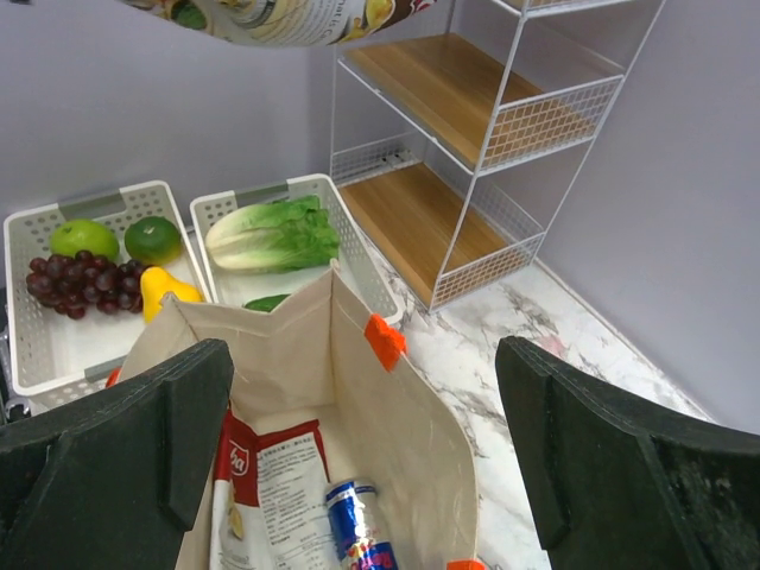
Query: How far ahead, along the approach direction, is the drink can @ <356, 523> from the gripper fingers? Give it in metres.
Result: 0.034 metres.
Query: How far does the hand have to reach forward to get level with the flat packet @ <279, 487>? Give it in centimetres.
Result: 7.8 centimetres.
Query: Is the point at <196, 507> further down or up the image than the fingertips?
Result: Down.
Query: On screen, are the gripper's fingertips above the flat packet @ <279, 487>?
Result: Yes.
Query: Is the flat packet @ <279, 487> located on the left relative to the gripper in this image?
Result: Yes.
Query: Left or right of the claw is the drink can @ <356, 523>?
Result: Left.
